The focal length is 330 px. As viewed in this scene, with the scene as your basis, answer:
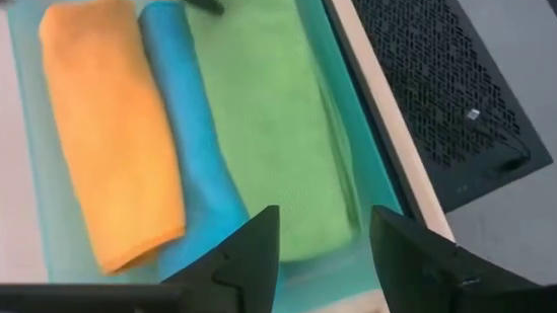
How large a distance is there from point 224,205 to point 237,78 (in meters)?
0.088

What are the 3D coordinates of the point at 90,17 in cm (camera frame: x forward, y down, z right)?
(22.8, -9.5, -12.8)

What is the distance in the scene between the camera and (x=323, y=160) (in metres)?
0.213

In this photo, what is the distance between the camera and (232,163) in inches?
8.80

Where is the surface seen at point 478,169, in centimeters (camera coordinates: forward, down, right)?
(55.1, 2.3, 34.8)

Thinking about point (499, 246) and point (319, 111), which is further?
point (499, 246)

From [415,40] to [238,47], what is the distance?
0.474m

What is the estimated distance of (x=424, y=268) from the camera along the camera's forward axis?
6.8 cm

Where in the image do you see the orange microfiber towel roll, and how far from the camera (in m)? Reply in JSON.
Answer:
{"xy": [110, 129], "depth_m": 0.217}

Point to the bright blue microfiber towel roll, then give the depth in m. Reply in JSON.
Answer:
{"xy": [192, 138], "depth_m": 0.230}

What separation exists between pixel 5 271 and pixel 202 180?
15.9 cm

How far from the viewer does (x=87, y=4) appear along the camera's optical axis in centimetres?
23.0

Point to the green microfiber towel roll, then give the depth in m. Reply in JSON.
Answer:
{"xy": [271, 119], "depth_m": 0.220}

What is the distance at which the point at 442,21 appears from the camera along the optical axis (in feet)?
1.952

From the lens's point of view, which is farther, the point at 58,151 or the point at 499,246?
the point at 499,246

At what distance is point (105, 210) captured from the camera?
0.668 ft

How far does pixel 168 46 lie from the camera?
9.42 inches

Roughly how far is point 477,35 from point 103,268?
68.2cm

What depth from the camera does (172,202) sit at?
0.704 feet

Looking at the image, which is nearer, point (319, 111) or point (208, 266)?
point (208, 266)
